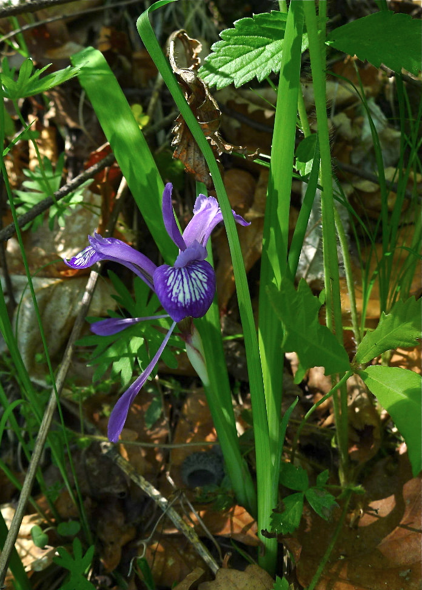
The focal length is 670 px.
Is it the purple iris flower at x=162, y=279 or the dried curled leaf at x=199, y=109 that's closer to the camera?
The purple iris flower
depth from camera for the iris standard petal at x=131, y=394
19.2 centimetres
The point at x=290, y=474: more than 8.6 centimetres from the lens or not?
Yes
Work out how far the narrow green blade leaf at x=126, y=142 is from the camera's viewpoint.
21.7 centimetres
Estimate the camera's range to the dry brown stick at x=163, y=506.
23.0 centimetres
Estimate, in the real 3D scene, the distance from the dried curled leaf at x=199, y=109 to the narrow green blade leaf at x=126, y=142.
2.7 centimetres
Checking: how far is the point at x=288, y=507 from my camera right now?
19.8 centimetres
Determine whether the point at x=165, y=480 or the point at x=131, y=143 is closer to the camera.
The point at x=131, y=143
